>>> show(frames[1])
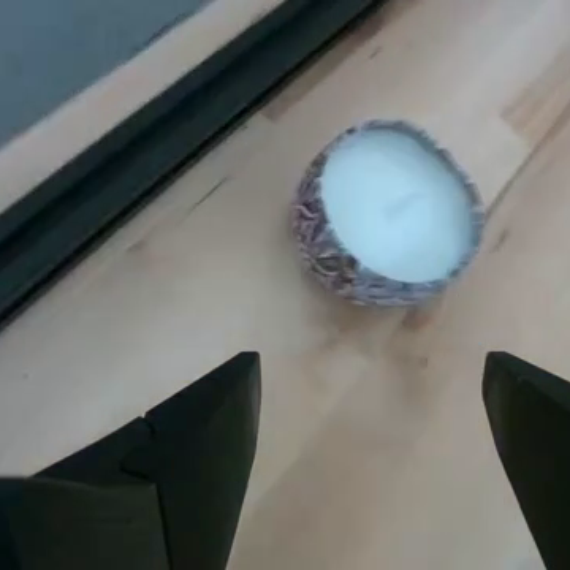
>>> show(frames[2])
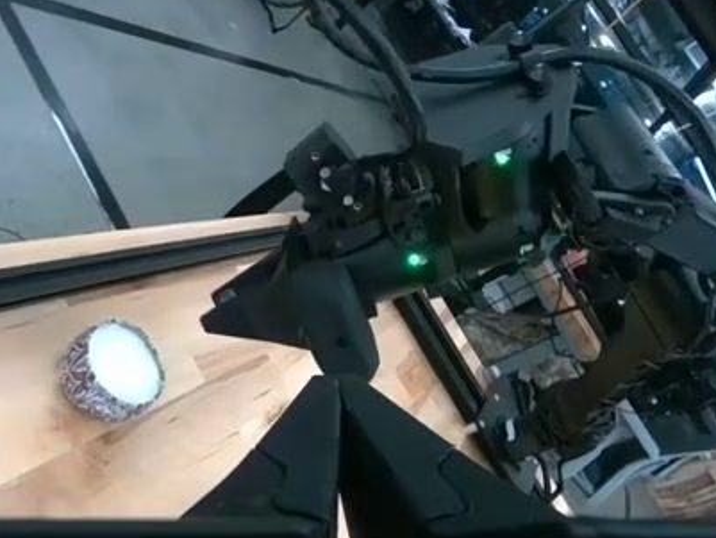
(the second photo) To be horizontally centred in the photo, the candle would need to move right.
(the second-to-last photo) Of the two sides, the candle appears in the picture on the right.
